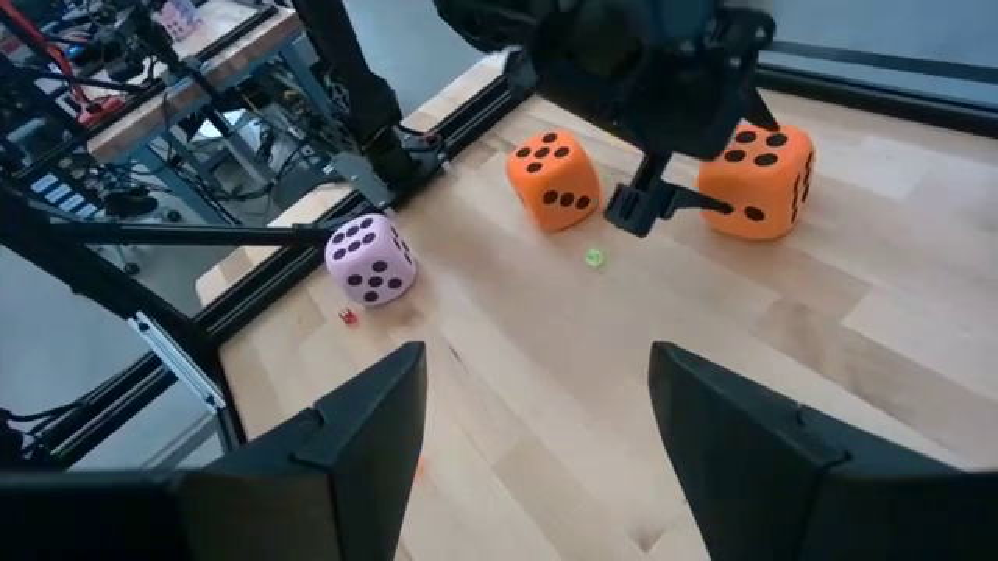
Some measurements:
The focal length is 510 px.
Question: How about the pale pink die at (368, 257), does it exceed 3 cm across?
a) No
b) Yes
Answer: b)

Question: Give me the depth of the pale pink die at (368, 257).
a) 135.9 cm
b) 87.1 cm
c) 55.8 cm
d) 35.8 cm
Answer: c)

